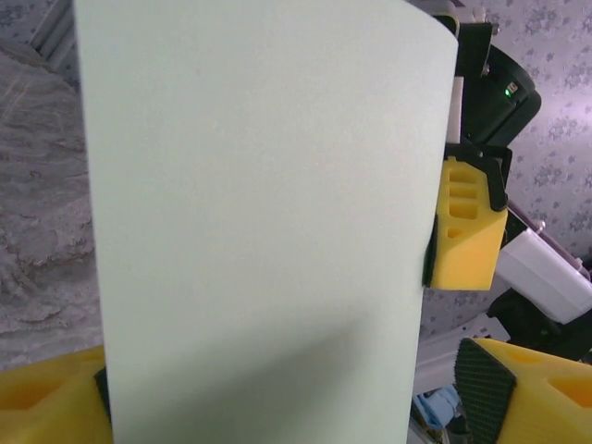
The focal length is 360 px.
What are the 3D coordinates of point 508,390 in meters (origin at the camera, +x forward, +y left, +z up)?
(0.071, -0.041, -0.033)

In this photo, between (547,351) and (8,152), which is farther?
(8,152)

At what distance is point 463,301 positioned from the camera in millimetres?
736

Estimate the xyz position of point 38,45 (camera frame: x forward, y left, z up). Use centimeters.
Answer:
(68.8, 50.3, 33.9)

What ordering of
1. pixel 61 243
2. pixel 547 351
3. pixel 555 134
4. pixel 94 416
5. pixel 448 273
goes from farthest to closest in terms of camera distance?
1. pixel 555 134
2. pixel 61 243
3. pixel 547 351
4. pixel 448 273
5. pixel 94 416

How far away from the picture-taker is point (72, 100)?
0.654m

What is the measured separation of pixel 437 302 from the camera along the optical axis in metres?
0.733

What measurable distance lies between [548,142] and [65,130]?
0.830 metres

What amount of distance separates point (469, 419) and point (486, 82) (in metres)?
0.207

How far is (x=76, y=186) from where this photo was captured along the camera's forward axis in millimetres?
524

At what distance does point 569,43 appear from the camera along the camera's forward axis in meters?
0.583

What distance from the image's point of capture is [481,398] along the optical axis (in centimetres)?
8.1

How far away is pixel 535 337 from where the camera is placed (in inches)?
16.29

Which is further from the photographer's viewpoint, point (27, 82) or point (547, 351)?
point (27, 82)

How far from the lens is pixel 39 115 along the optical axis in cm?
56.1

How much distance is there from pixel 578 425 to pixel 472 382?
3.2 centimetres

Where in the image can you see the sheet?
[260,223]

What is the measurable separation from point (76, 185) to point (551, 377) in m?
0.597
